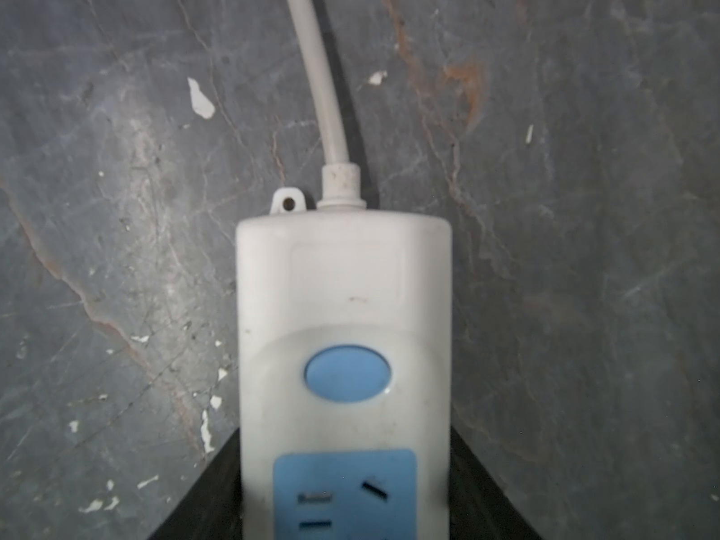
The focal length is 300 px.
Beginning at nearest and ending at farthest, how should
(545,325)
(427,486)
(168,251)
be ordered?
(427,486)
(168,251)
(545,325)

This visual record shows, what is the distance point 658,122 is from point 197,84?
0.15 metres

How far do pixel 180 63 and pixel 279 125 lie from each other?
0.03 metres

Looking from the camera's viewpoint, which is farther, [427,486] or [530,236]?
[530,236]

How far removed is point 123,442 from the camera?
0.09m

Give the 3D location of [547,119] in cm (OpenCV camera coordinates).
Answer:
(6.1, -4.6, 10.3)

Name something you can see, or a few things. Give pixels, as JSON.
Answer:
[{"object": "small white blue-socketed power strip", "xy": [341, 281]}]

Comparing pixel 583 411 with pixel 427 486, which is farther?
pixel 583 411

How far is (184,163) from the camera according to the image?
8.8 cm

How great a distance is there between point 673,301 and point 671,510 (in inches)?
3.03

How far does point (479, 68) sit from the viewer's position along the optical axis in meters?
0.10

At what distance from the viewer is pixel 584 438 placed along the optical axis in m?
0.12

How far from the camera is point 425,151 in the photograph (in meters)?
0.10

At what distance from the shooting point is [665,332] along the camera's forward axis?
11.7 cm

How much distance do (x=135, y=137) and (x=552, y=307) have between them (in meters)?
0.14

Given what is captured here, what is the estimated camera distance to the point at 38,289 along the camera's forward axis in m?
0.09

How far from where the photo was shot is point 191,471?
97 millimetres

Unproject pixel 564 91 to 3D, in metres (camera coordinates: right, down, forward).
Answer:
(0.066, -0.055, 0.102)
